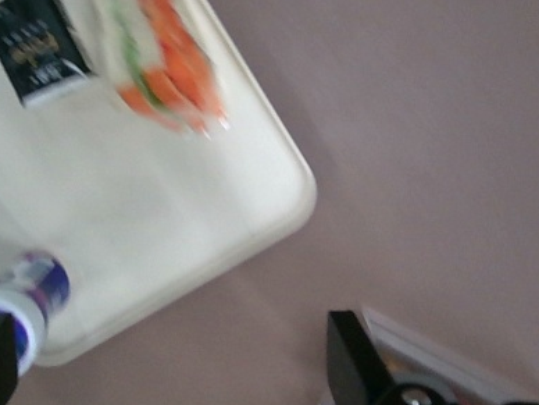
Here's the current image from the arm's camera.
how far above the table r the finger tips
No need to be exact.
about 24cm
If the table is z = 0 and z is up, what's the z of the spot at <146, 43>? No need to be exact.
about 4cm
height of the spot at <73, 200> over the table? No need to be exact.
about 0cm
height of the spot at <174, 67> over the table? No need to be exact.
about 4cm
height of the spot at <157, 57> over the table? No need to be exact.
about 4cm
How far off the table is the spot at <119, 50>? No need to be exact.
about 3cm
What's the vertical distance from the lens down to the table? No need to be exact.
about 39cm
